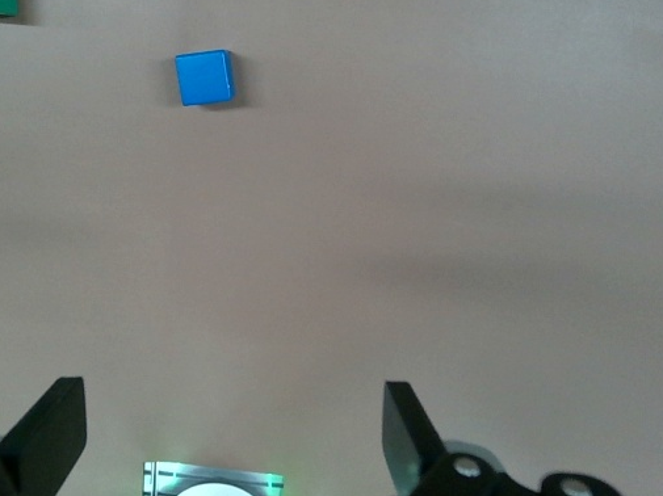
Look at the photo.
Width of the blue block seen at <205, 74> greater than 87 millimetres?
No
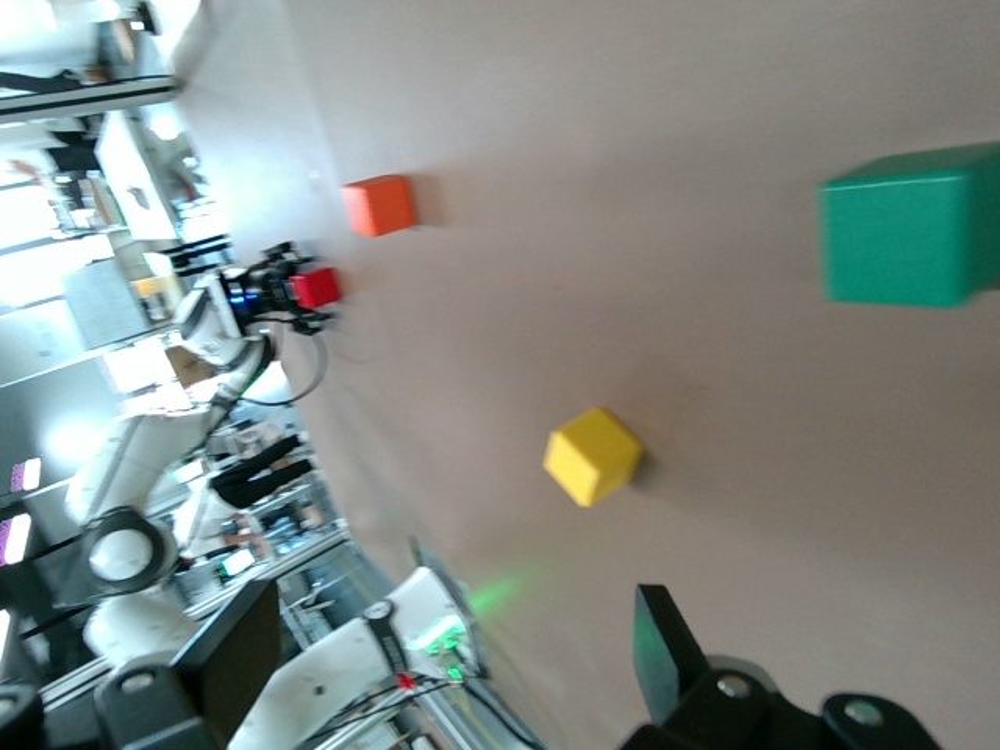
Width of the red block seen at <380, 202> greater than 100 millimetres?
No
